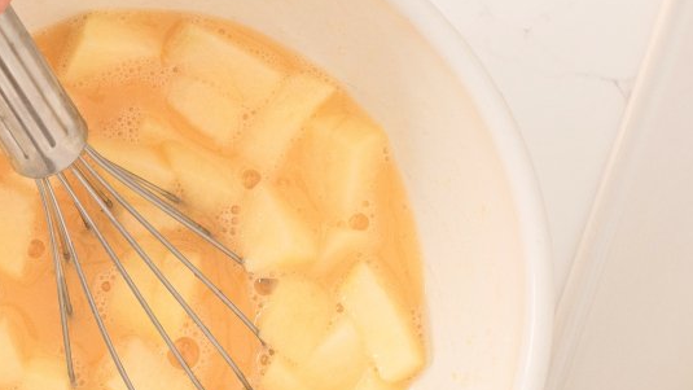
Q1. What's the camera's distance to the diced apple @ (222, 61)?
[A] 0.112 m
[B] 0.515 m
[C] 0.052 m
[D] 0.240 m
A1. [B]

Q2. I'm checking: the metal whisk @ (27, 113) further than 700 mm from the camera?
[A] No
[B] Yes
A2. [A]

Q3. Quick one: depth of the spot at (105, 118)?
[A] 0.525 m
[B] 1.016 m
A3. [A]

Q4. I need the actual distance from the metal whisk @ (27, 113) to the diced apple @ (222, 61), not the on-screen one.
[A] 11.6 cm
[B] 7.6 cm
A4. [B]

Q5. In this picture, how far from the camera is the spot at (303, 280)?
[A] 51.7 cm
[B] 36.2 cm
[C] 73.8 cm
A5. [A]

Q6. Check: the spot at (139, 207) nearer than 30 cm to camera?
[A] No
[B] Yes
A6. [A]

